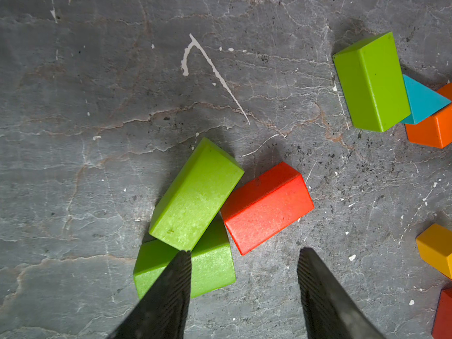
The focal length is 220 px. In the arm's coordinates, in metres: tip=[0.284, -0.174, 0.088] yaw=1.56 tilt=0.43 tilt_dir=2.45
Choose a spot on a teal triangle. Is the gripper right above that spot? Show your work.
Teal triangle: at (427, 102)
Spot straight below the gripper: (223, 214)
Offset right in the picture ≈ 0.156 m
Offset up in the picture ≈ 0.068 m
Picture right, in the arm's axes = (cos(yaw), sin(yaw)) = (cos(1.56), sin(1.56)) = (0.011, 1.000)
Picture up, in the arm's axes = (-sin(yaw), cos(yaw)) = (-1.000, 0.011)
Move = offset right × picture right + offset up × picture up = 0.156 × (0.011, 1.000) + 0.068 × (-1.000, 0.011) = (-0.066, 0.157) m
New position = tip + move = (0.284, -0.174) + (-0.066, 0.157) = (0.218, -0.017) m
Distance to move = √((-0.066)² + 0.157²) = 0.170 m
Lined up (within 0.02 m)? 0.170 ≥ 0.02, so no
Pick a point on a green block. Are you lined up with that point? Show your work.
Green block: at (367, 63)
Spot straight below the gripper: (223, 214)
Offset right in the picture ≈ 0.098 m
Offset up in the picture ≈ 0.091 m
Picture right, in the arm's axes = (cos(yaw), sin(yaw)) = (cos(1.56), sin(1.56)) = (0.011, 1.000)
Picture up, in the arm's axes = (-sin(yaw), cos(yaw)) = (-1.000, 0.011)
Move = offset right × picture right + offset up × picture up = 0.098 × (0.011, 1.000) + 0.091 × (-1.000, 0.011) = (-0.090, 0.099) m
New position = tip + move = (0.284, -0.174) + (-0.090, 0.099) = (0.194, -0.075) m
Distance to move = √((-0.090)² + 0.099²) = 0.134 m
Lined up (within 0.02 m)? 0.134 ≥ 0.02, so no
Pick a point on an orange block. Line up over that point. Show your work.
Orange block: at (440, 129)
Spot straight below the gripper: (223, 214)
Offset right in the picture ≈ 0.174 m
Offset up in the picture ≈ 0.048 m
Picture right, in the arm's axes = (cos(yaw), sin(yaw)) = (cos(1.56), sin(1.56)) = (0.011, 1.000)
Picture up, in the arm's axes = (-sin(yaw), cos(yaw)) = (-1.000, 0.011)
Move = offset right × picture right + offset up × picture up = 0.174 × (0.011, 1.000) + 0.048 × (-1.000, 0.011) = (-0.046, 0.175) m
New position = tip + move = (0.284, -0.174) + (-0.046, 0.175) = (0.238, 0.001) m
Distance to move = √((-0.046)² + 0.175²) = 0.181 m
Lined up before moving (within 0.02 m)? 0.181 ≥ 0.02, so no
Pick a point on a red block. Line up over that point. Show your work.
Red block: at (270, 202)
Spot straight below the gripper: (223, 214)
Offset right in the picture ≈ 0.031 m
Offset up in the picture ≈ 0.005 m
Picture right, in the arm's axes = (cos(yaw), sin(yaw)) = (cos(1.56), sin(1.56)) = (0.011, 1.000)
Picture up, in the arm's axes = (-sin(yaw), cos(yaw)) = (-1.000, 0.011)
Move = offset right × picture right + offset up × picture up = 0.031 × (0.011, 1.000) + 0.005 × (-1.000, 0.011) = (-0.005, 0.031) m
New position = tip + move = (0.284, -0.174) + (-0.005, 0.031) = (0.279, -0.143) m
Distance to move = √((-0.005)² + 0.031²) = 0.031 m
Lined up before moving (within 0.02 m)? 0.031 ≥ 0.02, so no
